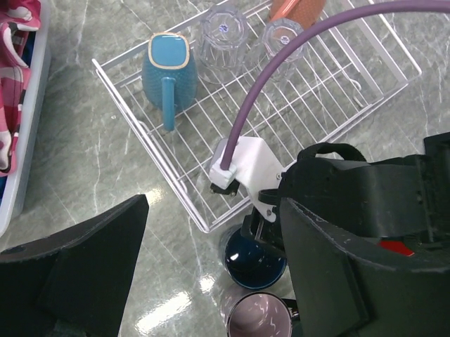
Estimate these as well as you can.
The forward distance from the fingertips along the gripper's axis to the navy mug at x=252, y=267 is 3.0 inches.
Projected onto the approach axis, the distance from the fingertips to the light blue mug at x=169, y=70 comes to 8.8 inches.
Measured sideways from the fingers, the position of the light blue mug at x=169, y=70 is 2.5 inches to the left.
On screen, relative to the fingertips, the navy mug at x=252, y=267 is lower.
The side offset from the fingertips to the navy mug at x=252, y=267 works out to 1.9 inches to the right.
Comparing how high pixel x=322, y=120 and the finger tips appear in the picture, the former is higher.
